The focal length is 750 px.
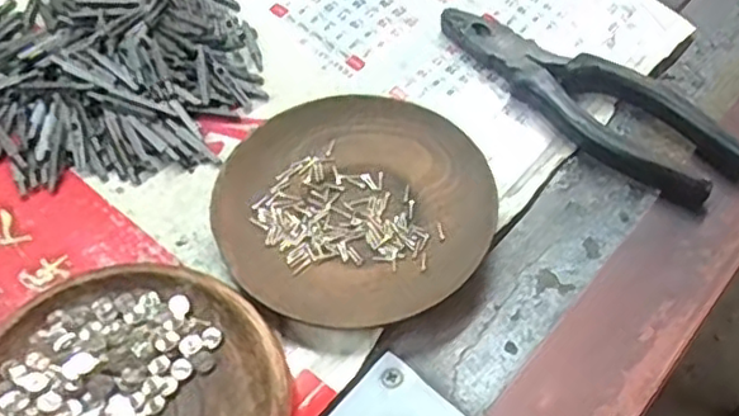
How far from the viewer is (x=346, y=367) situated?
0.993 feet

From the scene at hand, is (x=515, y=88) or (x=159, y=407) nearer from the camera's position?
(x=159, y=407)

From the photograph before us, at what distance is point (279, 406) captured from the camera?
28.1cm

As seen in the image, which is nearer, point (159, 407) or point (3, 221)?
point (159, 407)

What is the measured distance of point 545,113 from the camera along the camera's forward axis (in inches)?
14.34

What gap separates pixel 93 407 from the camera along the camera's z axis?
28.9 cm

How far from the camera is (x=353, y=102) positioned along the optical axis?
1.194 feet

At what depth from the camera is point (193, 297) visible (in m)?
0.312

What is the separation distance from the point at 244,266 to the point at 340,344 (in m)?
0.050

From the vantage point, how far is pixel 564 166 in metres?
0.355

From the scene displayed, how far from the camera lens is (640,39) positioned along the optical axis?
38.9cm

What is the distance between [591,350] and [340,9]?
8.83 inches

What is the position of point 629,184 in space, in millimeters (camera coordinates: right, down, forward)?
(124, -12, 347)

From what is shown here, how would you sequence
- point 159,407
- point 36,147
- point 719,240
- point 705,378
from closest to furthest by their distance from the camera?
point 159,407, point 719,240, point 36,147, point 705,378

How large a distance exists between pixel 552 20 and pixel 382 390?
0.744 feet

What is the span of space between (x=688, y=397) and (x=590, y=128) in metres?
0.749

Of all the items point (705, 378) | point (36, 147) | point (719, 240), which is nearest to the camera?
point (719, 240)

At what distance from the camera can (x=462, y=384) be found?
299mm

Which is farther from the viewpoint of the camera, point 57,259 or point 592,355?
point 57,259

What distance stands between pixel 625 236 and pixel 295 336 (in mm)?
153

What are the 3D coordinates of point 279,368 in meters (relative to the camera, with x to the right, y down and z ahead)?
(-0.033, 0.061, 0.291)

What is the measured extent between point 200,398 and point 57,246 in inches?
3.82

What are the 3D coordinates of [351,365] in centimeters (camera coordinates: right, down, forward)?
(-0.6, 6.3, 30.2)
